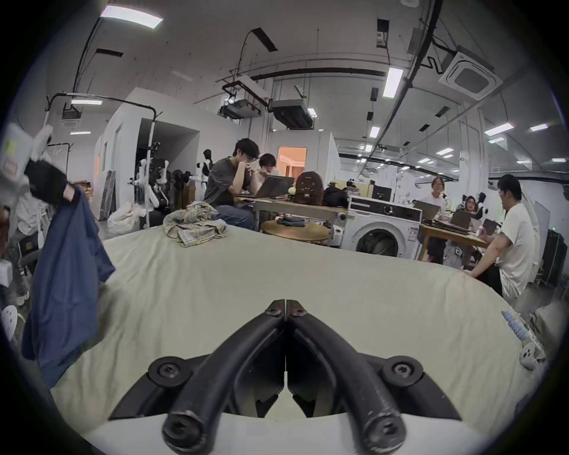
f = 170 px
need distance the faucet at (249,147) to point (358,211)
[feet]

Not in the image

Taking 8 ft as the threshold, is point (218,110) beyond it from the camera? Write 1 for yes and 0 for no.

1

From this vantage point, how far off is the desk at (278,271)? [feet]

1.8

